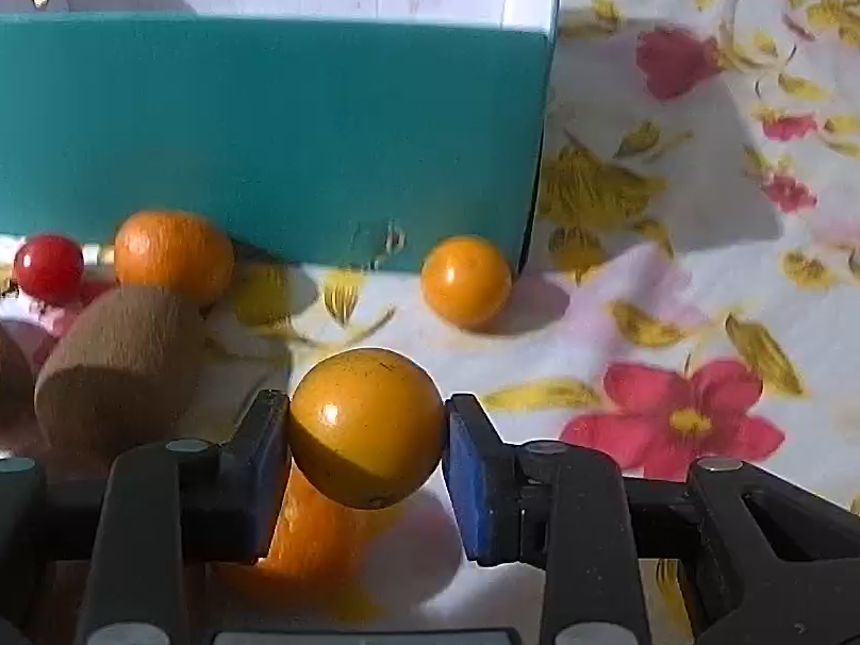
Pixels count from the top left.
Input: If the picture stays fixed, which way must the frame move to put the mandarin located at <175, 257> in the centre, left or right? Answer in JSON.
Output: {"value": "left"}
Input: Assuming the mandarin located at <175, 257> and the small yellow-orange fruit located at <366, 427> were identical in real size, which would cover more pixels, the small yellow-orange fruit located at <366, 427> or the mandarin located at <175, 257>? Answer in JSON.
Output: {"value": "the small yellow-orange fruit"}
